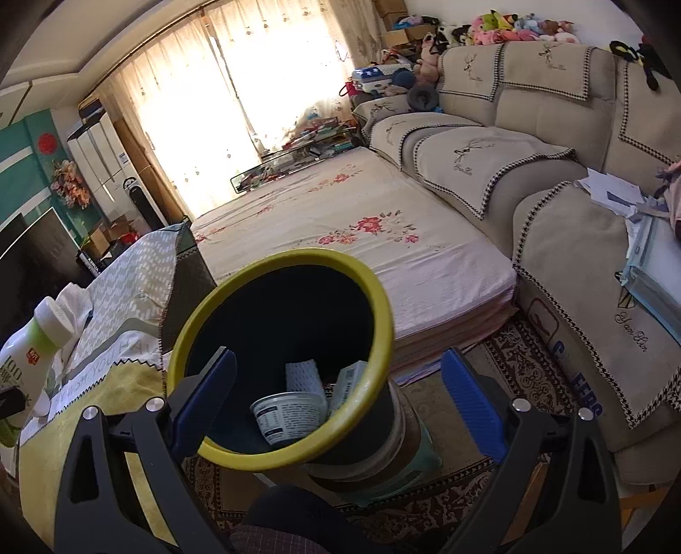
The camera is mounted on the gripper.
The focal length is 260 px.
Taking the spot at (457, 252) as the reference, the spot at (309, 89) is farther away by 1.26 m.
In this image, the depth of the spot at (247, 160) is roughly 2.46 m.
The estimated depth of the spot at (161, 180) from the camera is 2.25 m.
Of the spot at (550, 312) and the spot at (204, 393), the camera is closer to the spot at (204, 393).
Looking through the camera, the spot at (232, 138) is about 2.28 m away.
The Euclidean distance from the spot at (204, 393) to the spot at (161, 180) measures 3.09 m.
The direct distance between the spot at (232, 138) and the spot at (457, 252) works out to 2.49 m.
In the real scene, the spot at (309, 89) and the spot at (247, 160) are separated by 0.99 m, point to point.
